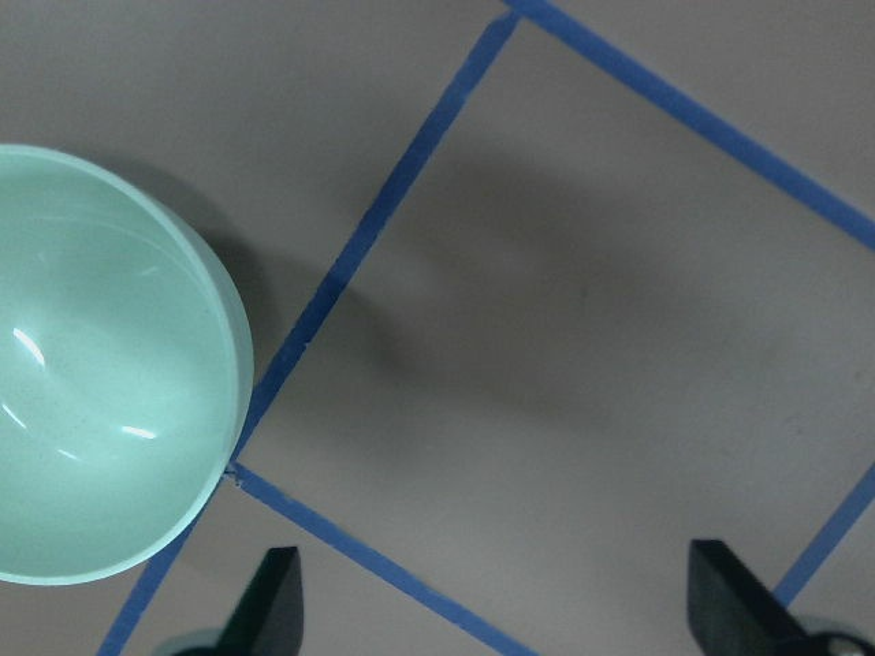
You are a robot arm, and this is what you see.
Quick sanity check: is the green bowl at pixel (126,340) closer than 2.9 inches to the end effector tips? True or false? False.
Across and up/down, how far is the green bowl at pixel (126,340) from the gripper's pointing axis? Left by 5.7 inches, then up by 1.6 inches.
